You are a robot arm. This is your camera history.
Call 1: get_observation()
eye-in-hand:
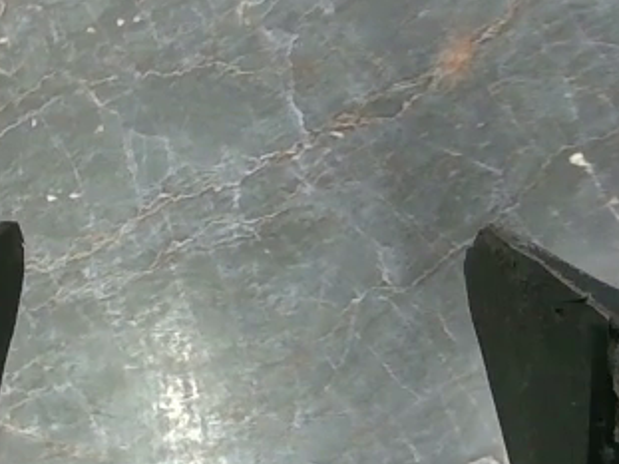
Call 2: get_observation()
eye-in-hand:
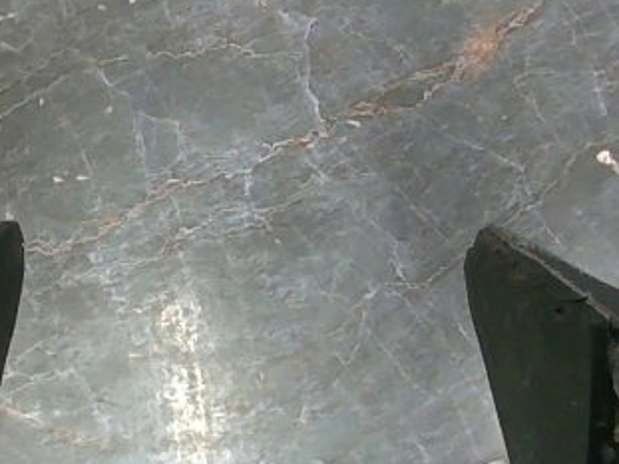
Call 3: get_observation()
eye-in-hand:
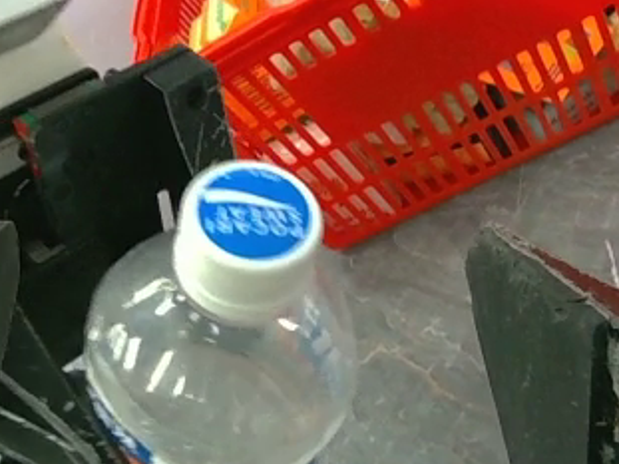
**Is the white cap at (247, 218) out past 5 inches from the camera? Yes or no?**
Yes

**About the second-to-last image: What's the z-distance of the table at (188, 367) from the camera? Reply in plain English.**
Around 11.5 inches.

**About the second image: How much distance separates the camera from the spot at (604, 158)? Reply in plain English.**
Around 10.4 inches.

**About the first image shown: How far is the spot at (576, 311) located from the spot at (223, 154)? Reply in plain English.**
Straight line: 8.3 inches.

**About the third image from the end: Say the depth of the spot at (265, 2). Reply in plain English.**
The depth is 11.8 inches.

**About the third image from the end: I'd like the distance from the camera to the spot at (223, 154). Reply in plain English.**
That's 11.8 inches.

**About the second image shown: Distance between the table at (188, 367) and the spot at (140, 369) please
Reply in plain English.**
approx 0.8 inches

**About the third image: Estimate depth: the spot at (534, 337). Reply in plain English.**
The camera is 4.8 inches from the spot at (534, 337).

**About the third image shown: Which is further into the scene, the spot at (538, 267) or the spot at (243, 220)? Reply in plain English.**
It's the spot at (243, 220).

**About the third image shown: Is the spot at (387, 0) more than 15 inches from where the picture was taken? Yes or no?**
Yes

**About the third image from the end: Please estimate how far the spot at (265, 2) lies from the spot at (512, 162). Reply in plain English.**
Looks like 4.4 inches.

